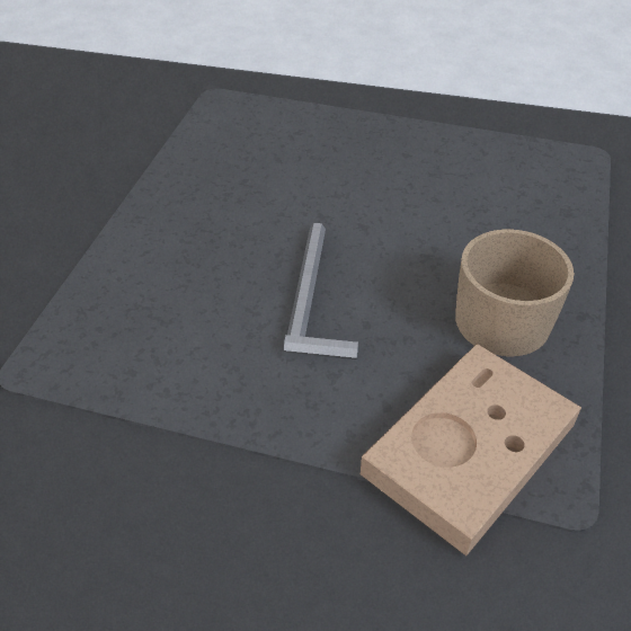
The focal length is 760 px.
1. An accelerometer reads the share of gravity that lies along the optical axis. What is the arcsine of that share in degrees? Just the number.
47
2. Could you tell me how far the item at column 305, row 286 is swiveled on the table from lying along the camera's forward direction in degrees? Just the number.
8
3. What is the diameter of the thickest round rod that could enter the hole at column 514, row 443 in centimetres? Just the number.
0.8
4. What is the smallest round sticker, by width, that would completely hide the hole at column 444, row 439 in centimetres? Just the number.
2.5
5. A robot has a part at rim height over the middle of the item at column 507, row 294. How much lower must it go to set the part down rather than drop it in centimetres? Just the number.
3.0
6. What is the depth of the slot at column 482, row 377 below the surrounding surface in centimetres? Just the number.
0.3
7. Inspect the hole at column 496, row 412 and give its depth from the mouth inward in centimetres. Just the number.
0.7
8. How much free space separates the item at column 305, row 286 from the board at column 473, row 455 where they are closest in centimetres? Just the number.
3.8
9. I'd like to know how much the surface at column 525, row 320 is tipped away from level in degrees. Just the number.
87
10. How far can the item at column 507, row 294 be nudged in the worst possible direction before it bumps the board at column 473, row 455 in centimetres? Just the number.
0.8
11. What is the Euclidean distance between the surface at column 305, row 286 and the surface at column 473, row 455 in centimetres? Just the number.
11.8
